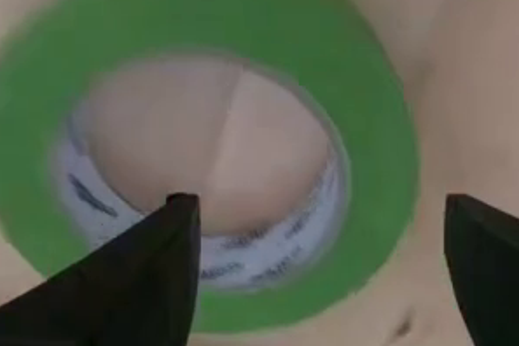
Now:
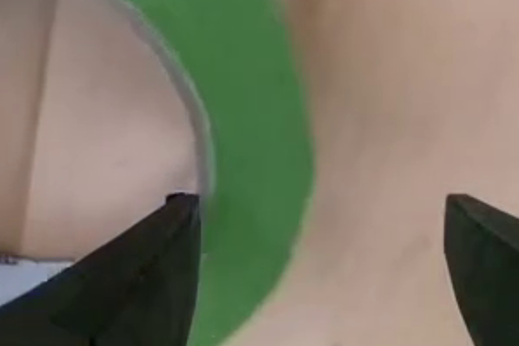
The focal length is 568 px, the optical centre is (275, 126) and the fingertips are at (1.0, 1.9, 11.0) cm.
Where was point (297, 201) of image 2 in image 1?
[407, 203]
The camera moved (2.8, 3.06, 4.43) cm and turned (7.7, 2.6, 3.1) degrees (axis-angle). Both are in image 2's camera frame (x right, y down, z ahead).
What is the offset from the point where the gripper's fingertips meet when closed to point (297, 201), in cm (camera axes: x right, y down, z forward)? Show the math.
Same point in image 1: (407, 203)
Lens distortion: small
With the camera's turn undone = (407, 203) rotated by (-7.7, -2.6, -3.1) degrees = (389, 275)
Shift in x = 389 - 297 = 92 px
Pixels from centre = 389 - 275 = 114 px
Depth = (focal length * move right - pixels from centre * move ahead) / shift = (568 * 2.8 - 114 * 4.43) / 92 = (1590.4 - 505.02) / 92 = 1085.38 / 92 = 11.8 cm
Right of the camera = (x - centre x) * depth / focal length = (297 - 275) * 11.8 / 568 = 0.5 cm
Down from the camera = (y - centre y) * depth / focal length = (201 - 126) * 11.8 / 568 = 1.6 cm
Offset = (right, down, depth) - fingertips = (0.5, 1.6, 11.8) - (1.0, 1.9, 11.0) = (-0.5, -0.3, 0.8) cm
Would the fingertips close on that exact spot? maybe
